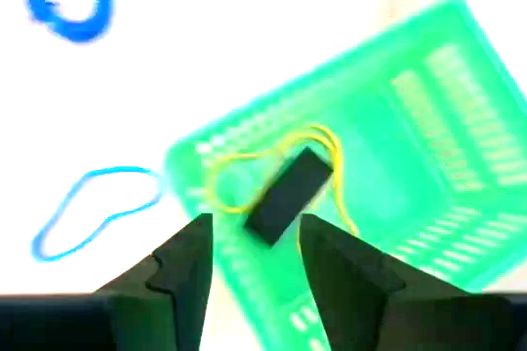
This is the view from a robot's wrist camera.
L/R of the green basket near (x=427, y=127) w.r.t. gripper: Right
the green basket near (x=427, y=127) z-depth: 183 millimetres
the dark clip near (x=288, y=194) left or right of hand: Right
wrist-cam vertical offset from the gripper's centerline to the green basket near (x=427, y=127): 17 millimetres up
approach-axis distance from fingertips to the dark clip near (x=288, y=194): 63 millimetres
